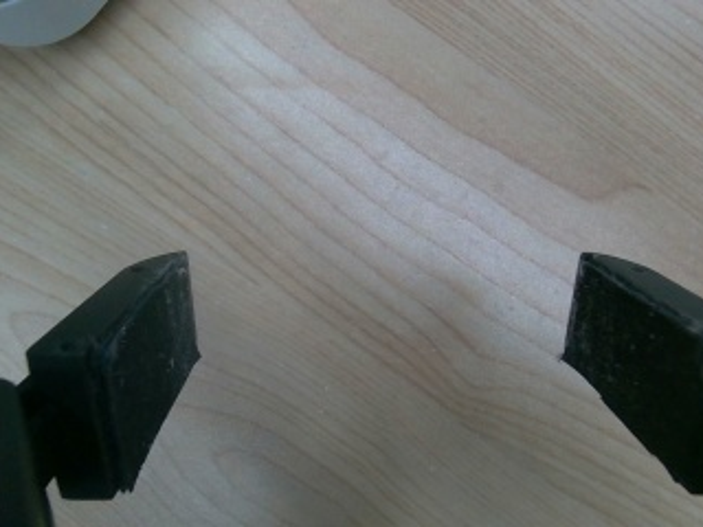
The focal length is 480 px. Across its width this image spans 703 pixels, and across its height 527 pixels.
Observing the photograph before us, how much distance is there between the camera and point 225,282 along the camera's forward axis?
13.3 cm

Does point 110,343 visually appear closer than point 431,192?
Yes

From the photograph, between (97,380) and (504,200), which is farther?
(504,200)

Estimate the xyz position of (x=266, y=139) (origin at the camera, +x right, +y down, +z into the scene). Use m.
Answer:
(-0.024, -0.035, 0.134)

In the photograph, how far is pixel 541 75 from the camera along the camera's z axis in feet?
0.453

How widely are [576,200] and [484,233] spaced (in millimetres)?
29

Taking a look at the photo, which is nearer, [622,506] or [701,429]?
[701,429]

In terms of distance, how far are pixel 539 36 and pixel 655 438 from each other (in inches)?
4.45

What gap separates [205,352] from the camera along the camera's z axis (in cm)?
13.3

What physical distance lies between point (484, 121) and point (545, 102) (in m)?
0.019

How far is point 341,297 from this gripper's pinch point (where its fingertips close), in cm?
2.6

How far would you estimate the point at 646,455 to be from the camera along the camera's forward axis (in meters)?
0.140

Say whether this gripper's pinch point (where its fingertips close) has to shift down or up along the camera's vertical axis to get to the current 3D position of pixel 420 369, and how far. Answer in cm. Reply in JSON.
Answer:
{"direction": "down", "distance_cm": 2.4}

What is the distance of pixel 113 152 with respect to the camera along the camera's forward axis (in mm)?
131

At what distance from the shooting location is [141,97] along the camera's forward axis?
5.18 inches

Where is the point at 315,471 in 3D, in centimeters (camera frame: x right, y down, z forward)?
(-1.0, 5.9, 13.4)

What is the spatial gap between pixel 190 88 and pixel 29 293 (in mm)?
71

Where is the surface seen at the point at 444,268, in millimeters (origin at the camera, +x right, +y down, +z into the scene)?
(27, 2, 136)

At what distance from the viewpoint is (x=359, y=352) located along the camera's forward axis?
13.5 cm

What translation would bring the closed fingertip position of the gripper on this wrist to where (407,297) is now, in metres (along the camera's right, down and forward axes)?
(0.006, 0.003, 0.023)

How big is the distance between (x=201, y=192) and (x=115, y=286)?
0.057 metres

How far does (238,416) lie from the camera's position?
5.25 inches

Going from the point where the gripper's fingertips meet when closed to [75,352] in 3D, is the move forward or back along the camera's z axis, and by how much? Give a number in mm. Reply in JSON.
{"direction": "back", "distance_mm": 49}

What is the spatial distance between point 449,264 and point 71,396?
9.9cm

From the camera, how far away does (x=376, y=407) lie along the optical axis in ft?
0.444
